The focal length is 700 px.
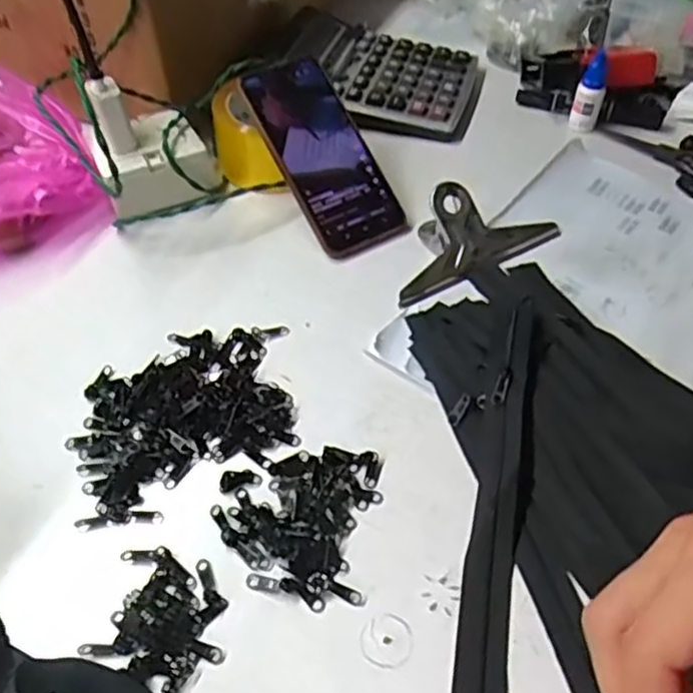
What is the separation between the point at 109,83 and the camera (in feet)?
1.763

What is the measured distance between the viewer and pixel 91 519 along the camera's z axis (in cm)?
39.3

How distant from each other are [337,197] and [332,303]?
3.60 inches

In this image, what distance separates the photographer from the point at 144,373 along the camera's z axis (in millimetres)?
458

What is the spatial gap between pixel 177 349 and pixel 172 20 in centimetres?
37.3

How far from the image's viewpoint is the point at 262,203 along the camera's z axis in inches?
21.83

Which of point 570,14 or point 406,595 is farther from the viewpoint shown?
point 570,14

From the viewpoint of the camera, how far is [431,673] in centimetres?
33.6

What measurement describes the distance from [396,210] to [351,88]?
17.9 centimetres

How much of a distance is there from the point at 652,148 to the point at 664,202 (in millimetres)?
88

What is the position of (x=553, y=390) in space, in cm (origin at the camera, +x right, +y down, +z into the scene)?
(12.6, 2.7, 42.4)

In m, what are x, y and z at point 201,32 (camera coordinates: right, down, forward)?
(-0.142, -0.309, 0.681)

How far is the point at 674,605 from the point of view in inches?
9.11

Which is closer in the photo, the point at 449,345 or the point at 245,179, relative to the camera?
the point at 449,345

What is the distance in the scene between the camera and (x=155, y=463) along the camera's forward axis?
1.350 ft

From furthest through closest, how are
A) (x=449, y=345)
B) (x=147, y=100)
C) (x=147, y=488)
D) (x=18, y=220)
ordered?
1. (x=147, y=100)
2. (x=18, y=220)
3. (x=449, y=345)
4. (x=147, y=488)

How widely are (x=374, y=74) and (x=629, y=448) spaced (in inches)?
17.99

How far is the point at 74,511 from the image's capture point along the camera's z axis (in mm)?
396

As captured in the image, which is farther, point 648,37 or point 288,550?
point 648,37

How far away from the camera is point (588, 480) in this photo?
38.9 centimetres

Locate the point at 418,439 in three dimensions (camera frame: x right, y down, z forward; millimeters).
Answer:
(44, 57, 426)

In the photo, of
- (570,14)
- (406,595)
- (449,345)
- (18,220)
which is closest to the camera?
(406,595)

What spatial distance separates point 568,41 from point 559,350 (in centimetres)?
49.9
